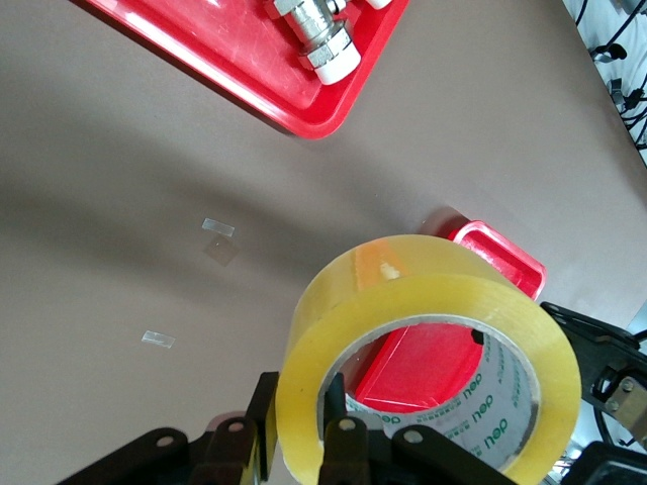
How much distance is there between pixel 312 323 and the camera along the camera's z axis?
0.13m

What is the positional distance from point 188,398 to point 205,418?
0.142 ft

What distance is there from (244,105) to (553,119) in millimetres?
462

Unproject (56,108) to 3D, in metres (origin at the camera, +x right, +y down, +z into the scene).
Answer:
(-0.204, -0.104, 0.292)

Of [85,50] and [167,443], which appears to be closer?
[167,443]

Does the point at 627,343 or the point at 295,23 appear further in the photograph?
the point at 627,343

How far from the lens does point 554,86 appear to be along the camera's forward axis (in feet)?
1.78

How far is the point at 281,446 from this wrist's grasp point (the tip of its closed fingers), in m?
0.03

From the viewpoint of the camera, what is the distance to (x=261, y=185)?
1.289ft

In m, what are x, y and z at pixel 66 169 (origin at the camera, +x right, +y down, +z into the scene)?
(-0.208, -0.062, 0.310)

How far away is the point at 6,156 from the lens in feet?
0.95

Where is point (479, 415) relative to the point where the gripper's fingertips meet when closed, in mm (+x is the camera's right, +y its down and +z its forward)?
(77, 11, 5)

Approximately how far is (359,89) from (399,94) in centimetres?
7.5

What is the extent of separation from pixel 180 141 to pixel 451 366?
0.57 meters

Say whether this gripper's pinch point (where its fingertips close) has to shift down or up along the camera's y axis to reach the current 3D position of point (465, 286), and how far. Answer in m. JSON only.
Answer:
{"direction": "up", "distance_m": 0.050}

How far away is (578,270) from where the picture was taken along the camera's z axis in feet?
2.56

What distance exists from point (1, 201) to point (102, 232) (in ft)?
0.23

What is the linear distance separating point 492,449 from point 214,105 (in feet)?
1.06

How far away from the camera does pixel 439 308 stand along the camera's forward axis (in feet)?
0.42

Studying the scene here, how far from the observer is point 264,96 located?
343 millimetres

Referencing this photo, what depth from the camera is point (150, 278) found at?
0.38m

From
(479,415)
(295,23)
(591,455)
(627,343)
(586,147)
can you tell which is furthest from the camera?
(586,147)

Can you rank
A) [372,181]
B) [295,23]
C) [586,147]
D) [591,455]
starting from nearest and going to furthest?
[591,455], [295,23], [372,181], [586,147]

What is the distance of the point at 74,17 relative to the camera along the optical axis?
0.911 ft

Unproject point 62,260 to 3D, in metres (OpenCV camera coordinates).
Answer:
(-0.227, 0.011, 0.333)

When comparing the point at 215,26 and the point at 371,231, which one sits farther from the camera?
the point at 371,231

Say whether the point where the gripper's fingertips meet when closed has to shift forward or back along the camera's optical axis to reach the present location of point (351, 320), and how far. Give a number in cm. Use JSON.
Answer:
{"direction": "back", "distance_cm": 3.6}
